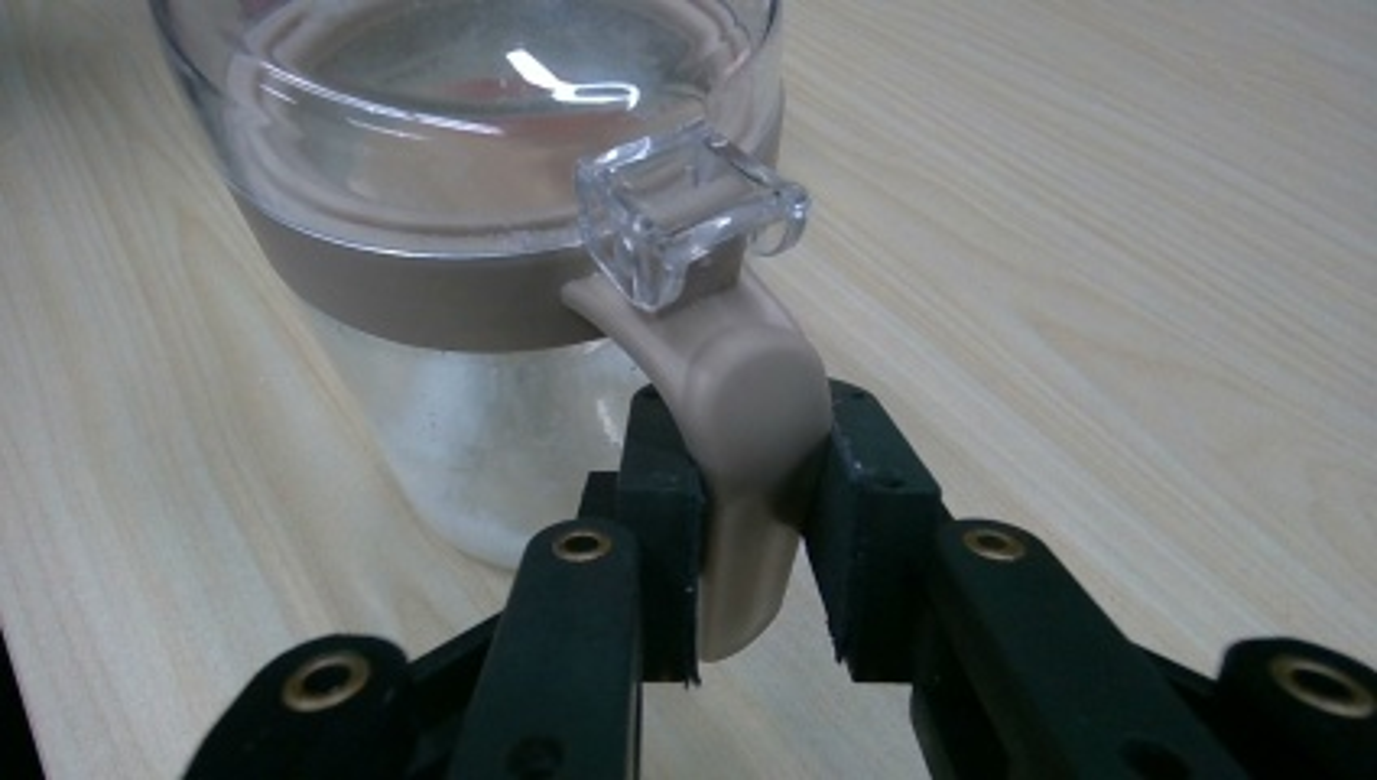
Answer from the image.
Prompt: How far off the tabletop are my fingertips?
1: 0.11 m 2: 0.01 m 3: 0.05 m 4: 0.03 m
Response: 3

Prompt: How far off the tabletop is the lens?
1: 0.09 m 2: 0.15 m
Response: 2

